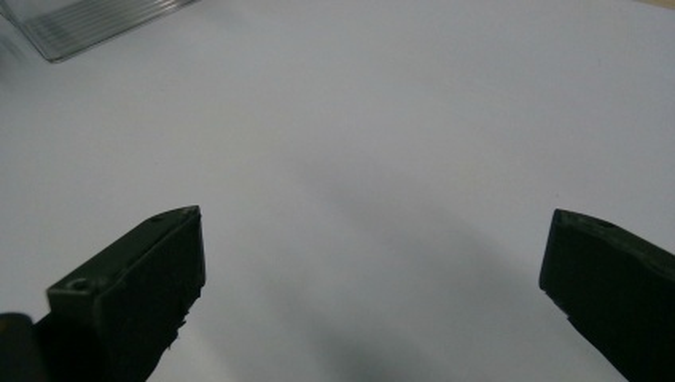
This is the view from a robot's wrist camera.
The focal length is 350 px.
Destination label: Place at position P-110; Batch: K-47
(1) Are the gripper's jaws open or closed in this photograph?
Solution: The gripper's jaws are open.
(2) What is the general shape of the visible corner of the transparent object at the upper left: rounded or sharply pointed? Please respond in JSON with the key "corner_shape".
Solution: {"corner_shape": "rounded"}
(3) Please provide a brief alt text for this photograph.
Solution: Dark gripper jaws above a pale surface
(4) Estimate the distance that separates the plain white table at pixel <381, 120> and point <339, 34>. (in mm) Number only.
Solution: 110
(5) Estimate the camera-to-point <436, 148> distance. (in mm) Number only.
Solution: 202
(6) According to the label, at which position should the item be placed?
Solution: The item should be placed at position P-110.
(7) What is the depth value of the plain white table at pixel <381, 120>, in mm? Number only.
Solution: 220
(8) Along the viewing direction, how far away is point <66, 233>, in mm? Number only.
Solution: 182
